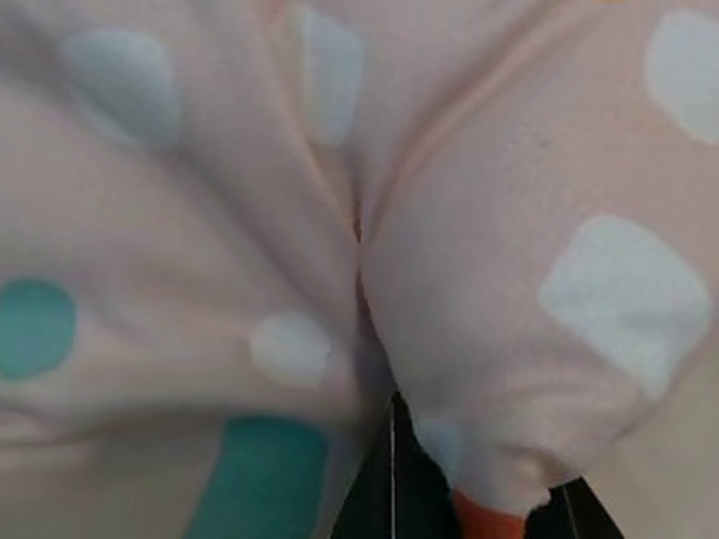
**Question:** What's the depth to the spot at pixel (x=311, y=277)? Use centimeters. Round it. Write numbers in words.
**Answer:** Nine centimetres.

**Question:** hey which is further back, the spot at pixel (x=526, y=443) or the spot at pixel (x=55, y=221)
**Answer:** The spot at pixel (x=55, y=221).

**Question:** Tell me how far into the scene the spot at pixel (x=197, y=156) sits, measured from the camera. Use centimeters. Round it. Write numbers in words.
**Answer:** Nine centimetres.

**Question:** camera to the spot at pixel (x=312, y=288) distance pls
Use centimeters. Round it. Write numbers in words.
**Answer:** Nine centimetres.

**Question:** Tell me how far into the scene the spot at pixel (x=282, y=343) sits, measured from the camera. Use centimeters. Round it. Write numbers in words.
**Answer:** Nine centimetres.

